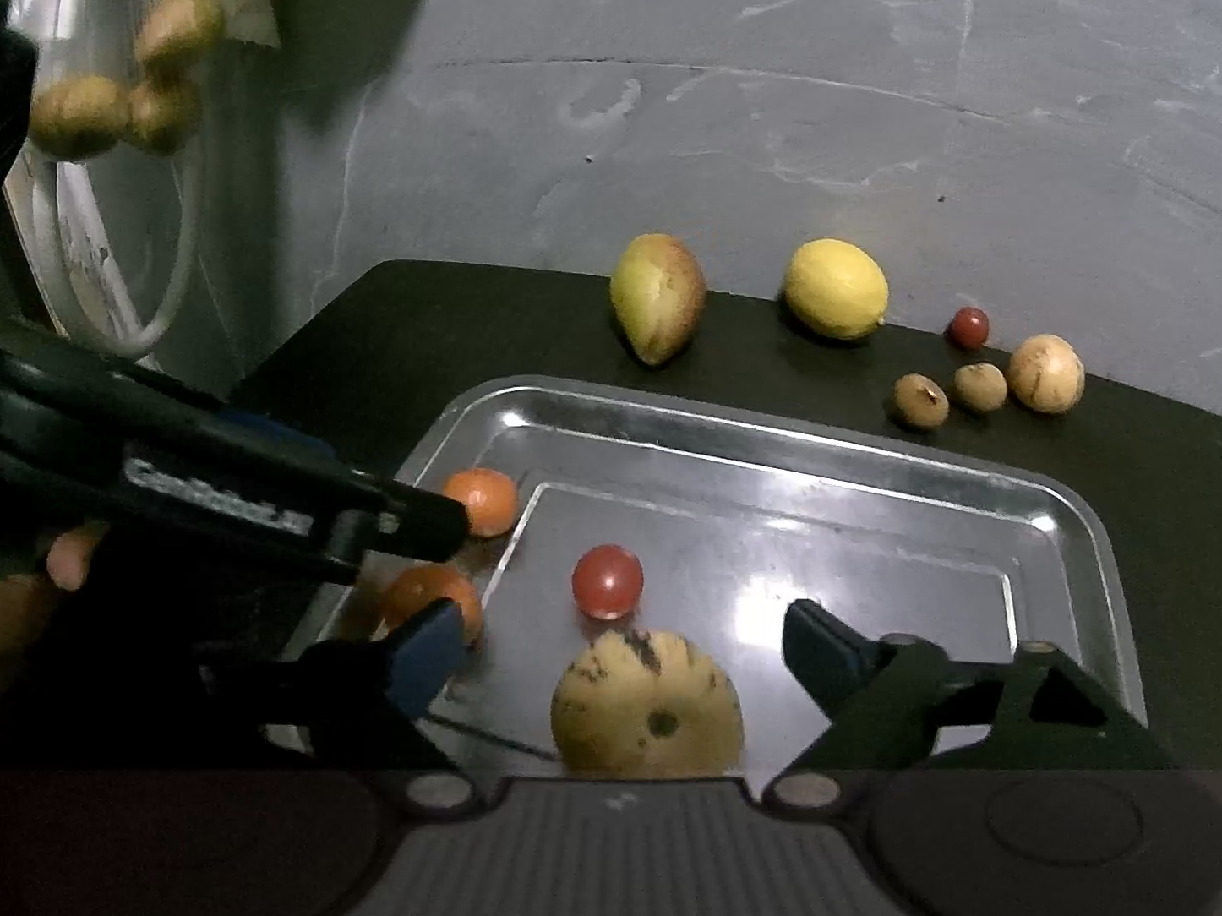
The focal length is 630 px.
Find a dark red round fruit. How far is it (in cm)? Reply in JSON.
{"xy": [606, 581], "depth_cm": 20.0}
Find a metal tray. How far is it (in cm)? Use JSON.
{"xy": [742, 513], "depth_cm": 24.9}
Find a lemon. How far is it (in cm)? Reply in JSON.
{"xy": [836, 288], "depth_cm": 31.1}
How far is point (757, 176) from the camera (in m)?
0.326
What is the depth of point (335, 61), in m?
0.327
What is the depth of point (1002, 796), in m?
0.047
